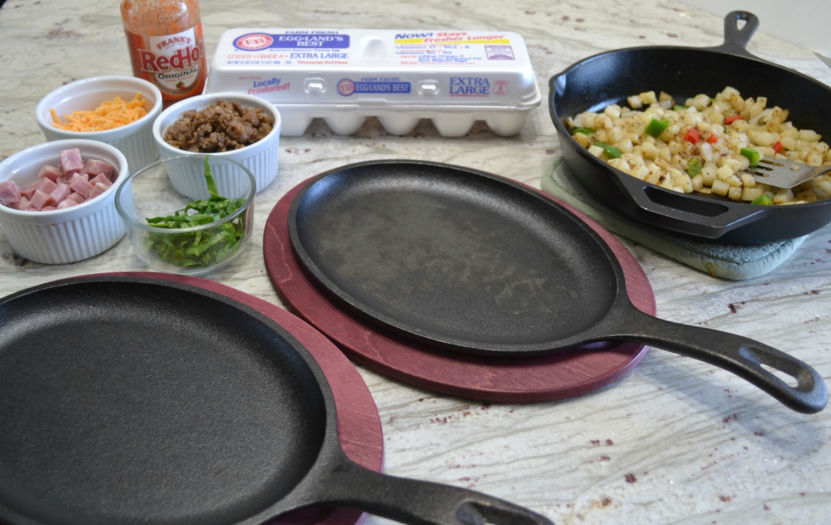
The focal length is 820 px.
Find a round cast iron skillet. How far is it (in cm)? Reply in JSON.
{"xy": [492, 272], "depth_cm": 59.4}
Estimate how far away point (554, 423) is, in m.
0.513
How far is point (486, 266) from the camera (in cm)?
59.9
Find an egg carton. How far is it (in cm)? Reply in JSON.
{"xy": [381, 77], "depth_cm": 71.4}
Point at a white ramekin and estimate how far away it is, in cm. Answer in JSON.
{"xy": [246, 155], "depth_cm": 63.5}
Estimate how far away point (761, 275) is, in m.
0.618
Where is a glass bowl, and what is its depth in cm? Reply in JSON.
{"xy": [190, 238], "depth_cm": 57.0}
